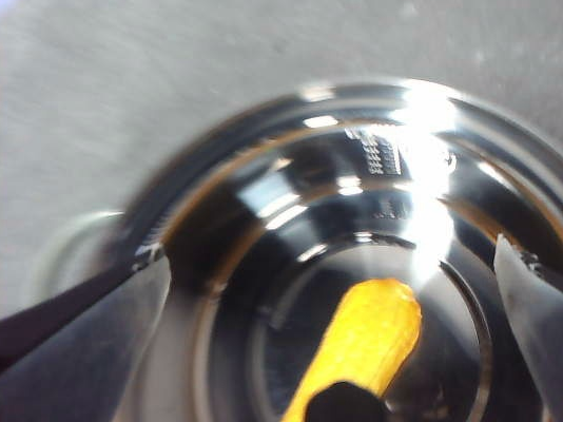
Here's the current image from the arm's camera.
If this photo were turned upside down, which would then appear lower in it: the steamer located at x=411, y=106 or the corn located at x=370, y=332? Format: JSON -> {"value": "the steamer"}
If this photo were flipped top to bottom, which half would the corn located at x=370, y=332 appear in, left or right? Format: JSON -> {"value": "right"}
